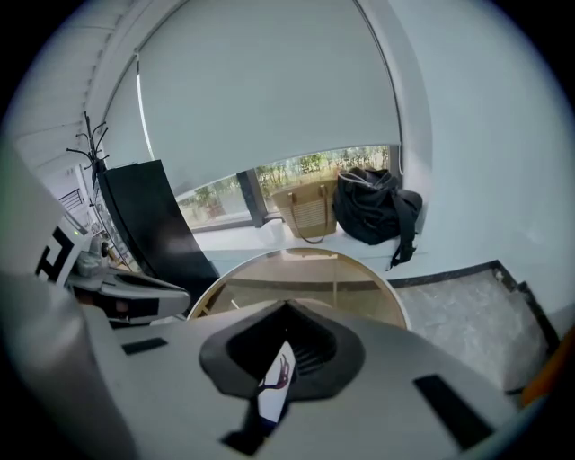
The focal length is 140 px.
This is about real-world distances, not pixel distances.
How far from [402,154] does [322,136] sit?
425 mm

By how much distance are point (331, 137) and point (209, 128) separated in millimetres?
680

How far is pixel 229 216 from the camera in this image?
48.11 inches

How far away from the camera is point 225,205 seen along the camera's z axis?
1244 millimetres

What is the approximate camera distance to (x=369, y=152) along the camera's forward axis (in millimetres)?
701

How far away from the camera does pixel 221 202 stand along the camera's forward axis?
1240mm

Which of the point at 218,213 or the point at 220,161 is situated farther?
the point at 218,213

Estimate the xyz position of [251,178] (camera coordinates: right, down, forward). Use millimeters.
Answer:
(-233, -336, 802)

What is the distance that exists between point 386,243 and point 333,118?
0.619 m

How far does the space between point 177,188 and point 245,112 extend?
76.3cm

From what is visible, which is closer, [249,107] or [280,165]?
[249,107]

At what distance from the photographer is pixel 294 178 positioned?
0.986m

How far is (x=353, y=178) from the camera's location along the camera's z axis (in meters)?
0.489

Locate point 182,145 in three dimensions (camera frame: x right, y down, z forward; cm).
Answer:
(-70.9, -58.5, 68.7)

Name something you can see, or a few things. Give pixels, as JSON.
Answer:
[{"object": "table", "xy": [305, 270]}]

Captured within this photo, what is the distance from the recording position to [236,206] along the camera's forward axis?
1241 millimetres

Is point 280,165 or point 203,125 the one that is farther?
point 280,165

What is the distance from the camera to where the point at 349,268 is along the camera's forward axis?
0.419 metres
